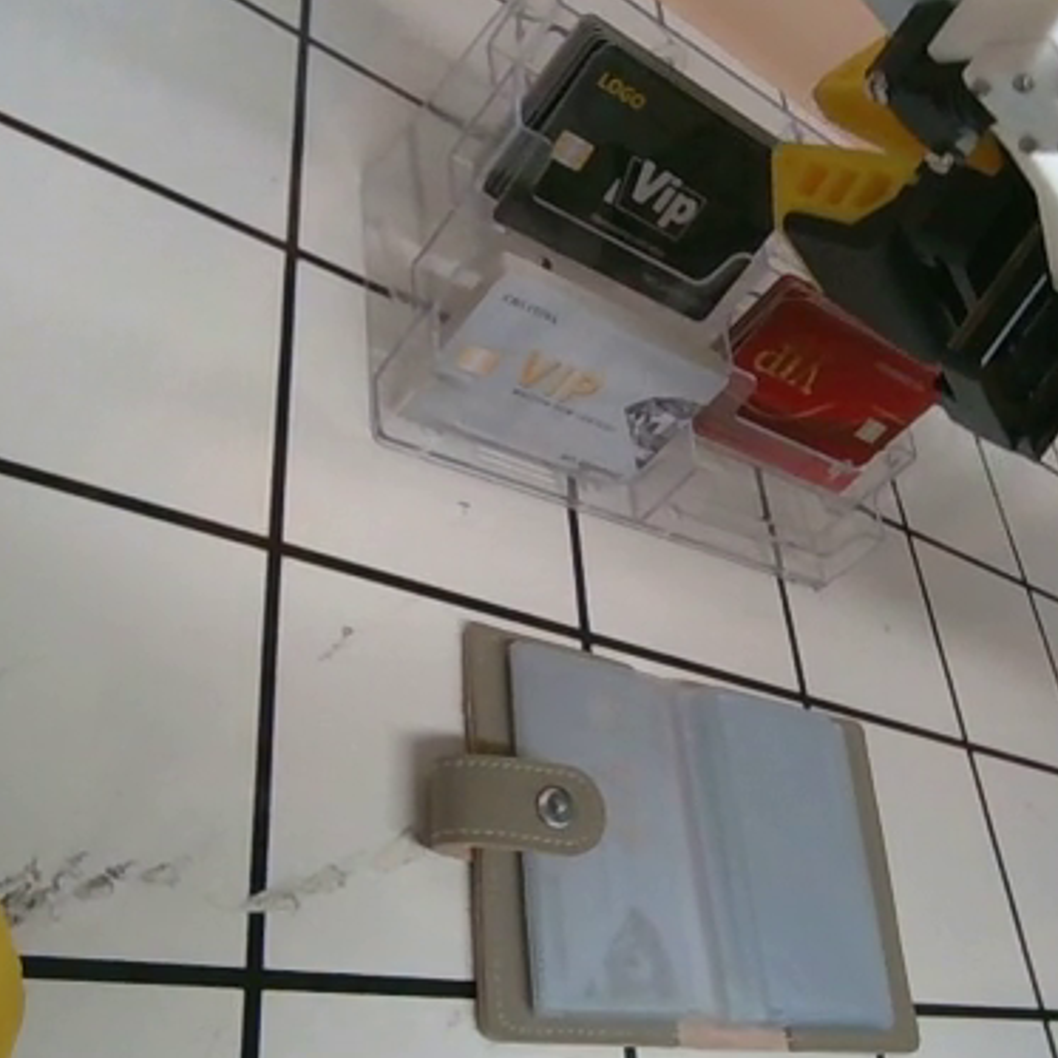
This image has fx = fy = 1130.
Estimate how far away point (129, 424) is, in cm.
26.1
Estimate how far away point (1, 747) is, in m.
0.210
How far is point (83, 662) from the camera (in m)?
0.228
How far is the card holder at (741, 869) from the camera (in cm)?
32.0
